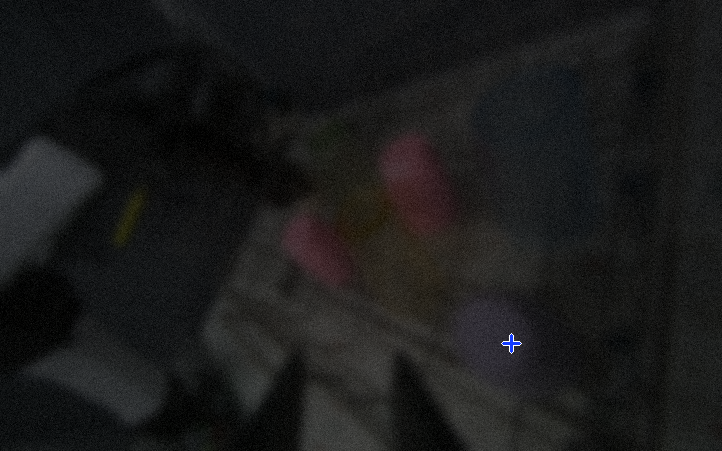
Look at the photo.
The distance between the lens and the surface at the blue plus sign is 153 millimeters.
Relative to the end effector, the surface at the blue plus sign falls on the right.
